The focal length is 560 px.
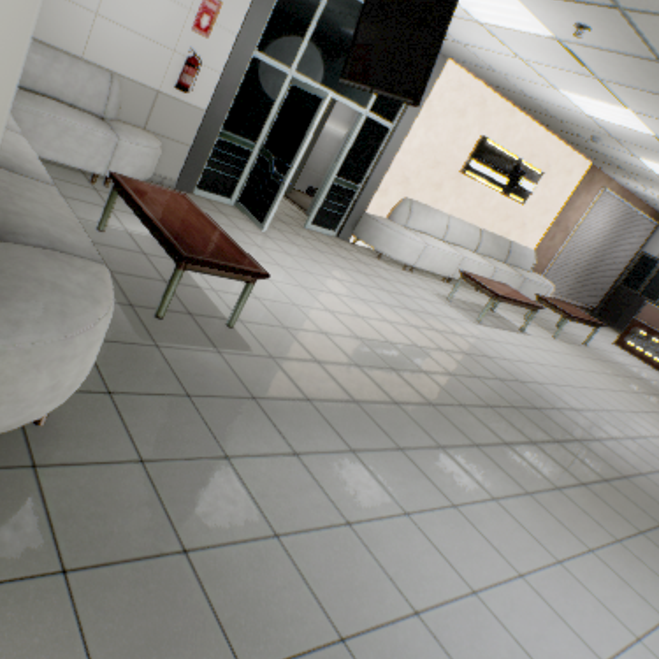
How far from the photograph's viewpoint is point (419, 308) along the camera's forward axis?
8.08m

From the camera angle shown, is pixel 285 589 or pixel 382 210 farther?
pixel 382 210

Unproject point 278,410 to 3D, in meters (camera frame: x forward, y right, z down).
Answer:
(3.63, -0.35, 0.51)

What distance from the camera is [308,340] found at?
4.95 meters

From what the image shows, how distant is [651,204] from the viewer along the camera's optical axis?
15.7 meters

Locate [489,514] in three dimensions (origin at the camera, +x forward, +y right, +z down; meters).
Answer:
(3.89, 0.98, 1.16)

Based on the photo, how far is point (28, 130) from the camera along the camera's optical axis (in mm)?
5045

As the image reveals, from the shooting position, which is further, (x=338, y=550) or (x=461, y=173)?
(x=461, y=173)

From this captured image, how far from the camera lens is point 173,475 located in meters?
2.60

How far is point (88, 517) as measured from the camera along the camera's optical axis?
7.01 feet

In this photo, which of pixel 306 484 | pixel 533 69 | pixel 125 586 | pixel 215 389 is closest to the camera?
pixel 125 586

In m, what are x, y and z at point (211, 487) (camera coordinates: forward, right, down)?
(2.67, -0.58, 0.74)

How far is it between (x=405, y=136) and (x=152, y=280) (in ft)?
20.7

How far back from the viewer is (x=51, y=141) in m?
5.23

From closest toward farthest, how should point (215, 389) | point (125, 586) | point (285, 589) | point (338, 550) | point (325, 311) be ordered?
point (125, 586), point (285, 589), point (338, 550), point (215, 389), point (325, 311)

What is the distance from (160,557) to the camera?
2.17 metres

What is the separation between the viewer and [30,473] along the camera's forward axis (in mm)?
2154

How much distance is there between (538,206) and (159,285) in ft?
35.2

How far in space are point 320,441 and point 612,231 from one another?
561 inches

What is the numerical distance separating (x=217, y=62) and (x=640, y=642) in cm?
678

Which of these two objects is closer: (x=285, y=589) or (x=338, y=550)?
(x=285, y=589)

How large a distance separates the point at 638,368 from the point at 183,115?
1076 centimetres

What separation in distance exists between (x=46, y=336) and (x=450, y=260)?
9.24 m
